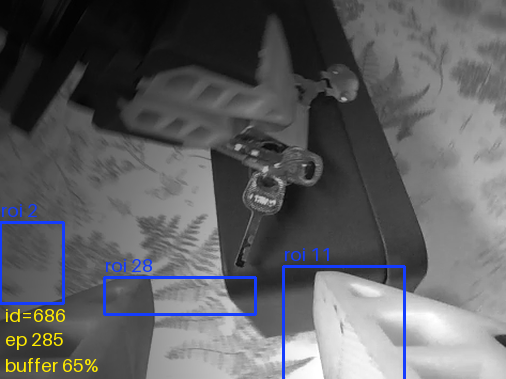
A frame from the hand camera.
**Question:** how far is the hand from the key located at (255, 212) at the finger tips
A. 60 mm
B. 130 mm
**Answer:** A

